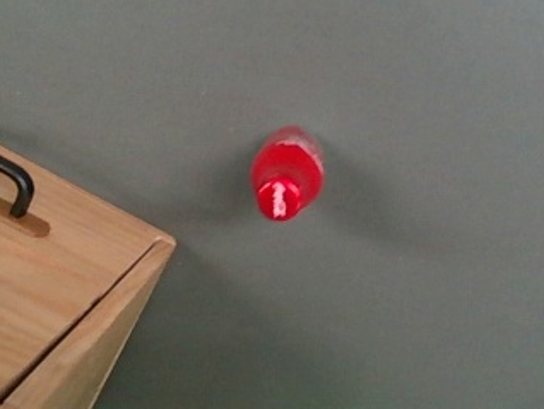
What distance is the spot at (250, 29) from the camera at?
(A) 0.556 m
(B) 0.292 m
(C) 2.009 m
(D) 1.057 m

A

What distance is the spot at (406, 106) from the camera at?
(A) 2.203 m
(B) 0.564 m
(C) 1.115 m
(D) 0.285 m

B

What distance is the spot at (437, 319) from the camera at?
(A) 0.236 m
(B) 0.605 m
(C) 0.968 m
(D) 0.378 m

B

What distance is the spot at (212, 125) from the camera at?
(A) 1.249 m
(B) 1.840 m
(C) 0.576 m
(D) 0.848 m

C

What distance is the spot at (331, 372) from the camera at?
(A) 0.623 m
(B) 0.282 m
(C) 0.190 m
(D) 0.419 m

A

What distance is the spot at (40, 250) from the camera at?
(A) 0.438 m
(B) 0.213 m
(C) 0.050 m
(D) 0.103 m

A

